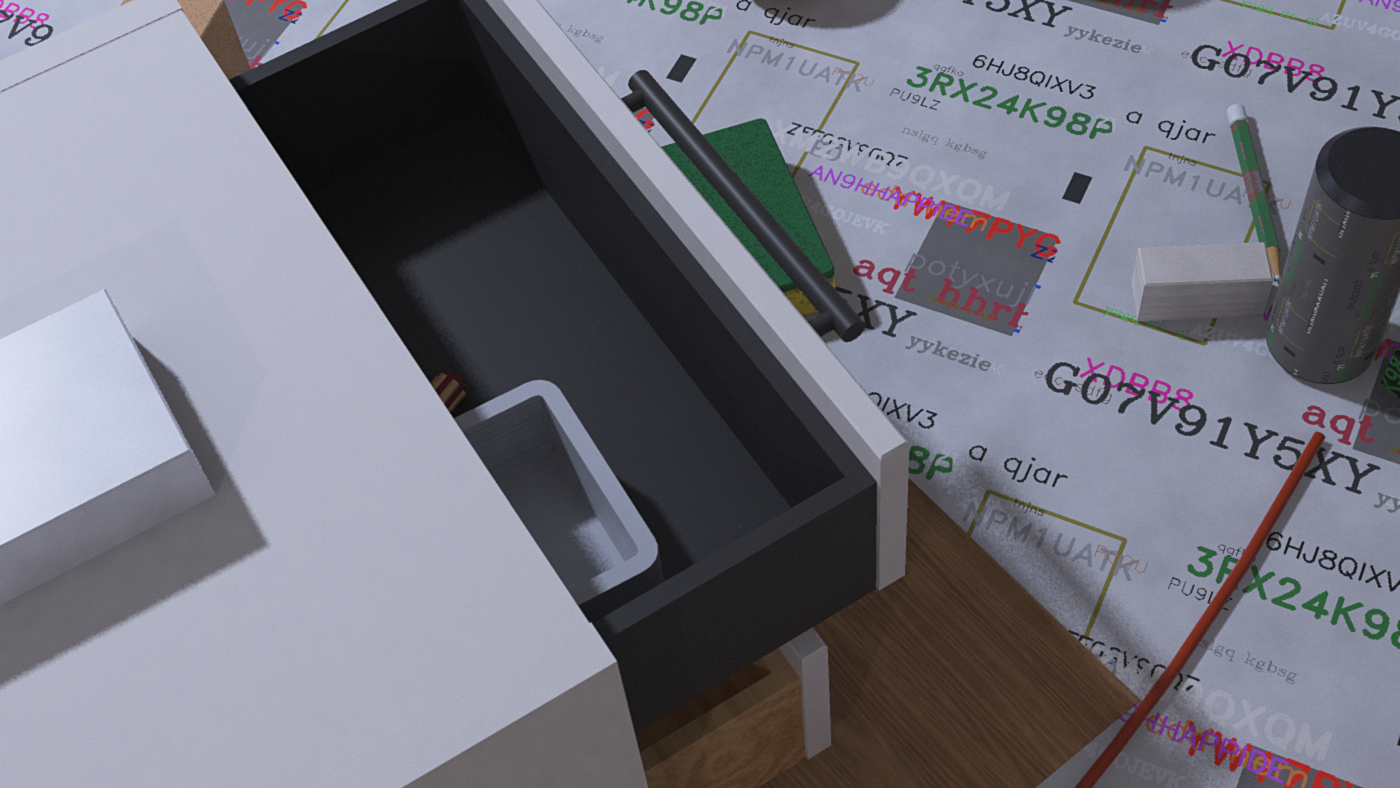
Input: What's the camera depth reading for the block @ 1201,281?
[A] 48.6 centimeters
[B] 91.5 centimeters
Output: [B]
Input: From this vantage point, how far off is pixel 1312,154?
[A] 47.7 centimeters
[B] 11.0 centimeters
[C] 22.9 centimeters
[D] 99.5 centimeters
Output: [D]
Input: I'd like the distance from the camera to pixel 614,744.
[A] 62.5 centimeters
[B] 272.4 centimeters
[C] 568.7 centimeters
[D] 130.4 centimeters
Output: [A]
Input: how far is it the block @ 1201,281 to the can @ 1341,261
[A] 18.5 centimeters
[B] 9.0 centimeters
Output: [B]
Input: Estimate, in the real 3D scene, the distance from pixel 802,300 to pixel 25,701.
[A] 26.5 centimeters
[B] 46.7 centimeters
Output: [B]
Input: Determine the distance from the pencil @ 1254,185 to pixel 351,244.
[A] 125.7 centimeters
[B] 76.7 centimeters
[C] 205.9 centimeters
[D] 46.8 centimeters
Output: [D]
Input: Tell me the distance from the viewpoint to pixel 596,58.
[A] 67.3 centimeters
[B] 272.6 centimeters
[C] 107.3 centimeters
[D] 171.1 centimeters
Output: [C]
